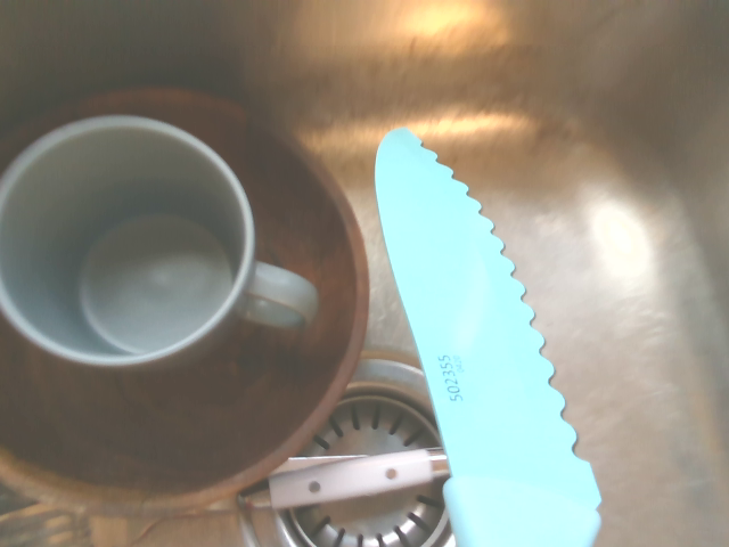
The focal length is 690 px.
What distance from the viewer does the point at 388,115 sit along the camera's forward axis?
1.143 ft

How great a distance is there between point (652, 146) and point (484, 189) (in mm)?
85

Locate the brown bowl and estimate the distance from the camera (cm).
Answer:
[313, 375], 29.2 cm

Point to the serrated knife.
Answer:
[478, 343]

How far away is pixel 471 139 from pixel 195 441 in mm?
200

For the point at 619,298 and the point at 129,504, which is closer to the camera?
the point at 129,504

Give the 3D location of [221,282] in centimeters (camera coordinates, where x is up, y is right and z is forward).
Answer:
(-0.6, -6.0, 28.6)

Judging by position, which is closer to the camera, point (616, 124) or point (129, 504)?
point (129, 504)

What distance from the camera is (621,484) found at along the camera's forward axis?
0.322 metres

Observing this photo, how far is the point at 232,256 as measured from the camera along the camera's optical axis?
283 mm

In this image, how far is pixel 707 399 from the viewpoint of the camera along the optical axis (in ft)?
1.083

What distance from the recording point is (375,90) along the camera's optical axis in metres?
0.337

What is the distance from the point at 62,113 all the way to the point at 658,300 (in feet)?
0.927

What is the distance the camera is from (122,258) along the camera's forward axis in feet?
0.928

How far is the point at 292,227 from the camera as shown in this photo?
311 millimetres

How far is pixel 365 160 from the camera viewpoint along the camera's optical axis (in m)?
0.349

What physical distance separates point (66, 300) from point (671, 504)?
0.908 feet

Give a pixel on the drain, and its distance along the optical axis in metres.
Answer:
(365, 450), 0.321 metres

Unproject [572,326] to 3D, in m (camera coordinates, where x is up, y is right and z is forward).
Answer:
(-0.029, 0.102, 0.342)

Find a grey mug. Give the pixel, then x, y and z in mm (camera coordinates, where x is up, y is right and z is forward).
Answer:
[127,245], at (9, -98, 285)

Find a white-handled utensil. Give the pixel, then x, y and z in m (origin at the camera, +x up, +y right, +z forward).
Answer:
(352, 478), at (-0.089, -0.006, 0.294)
